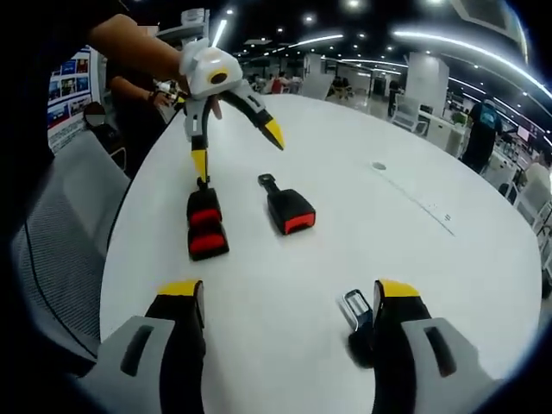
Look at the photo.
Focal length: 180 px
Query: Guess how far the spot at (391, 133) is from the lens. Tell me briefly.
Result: Roughly 0.708 m.
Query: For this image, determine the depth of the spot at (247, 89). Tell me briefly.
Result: 0.235 m, roughly.
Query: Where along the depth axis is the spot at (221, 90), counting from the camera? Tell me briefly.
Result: Depth: 0.217 m.
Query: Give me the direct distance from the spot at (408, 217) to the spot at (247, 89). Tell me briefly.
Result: About 0.340 m.
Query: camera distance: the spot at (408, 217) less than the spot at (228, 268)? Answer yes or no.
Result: no
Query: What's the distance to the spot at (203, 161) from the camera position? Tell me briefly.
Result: Depth: 0.249 m.
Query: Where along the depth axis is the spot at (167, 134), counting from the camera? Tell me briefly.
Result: 0.707 m from the camera.
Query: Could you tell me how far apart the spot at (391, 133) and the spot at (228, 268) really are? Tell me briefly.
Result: Close to 0.876 m.
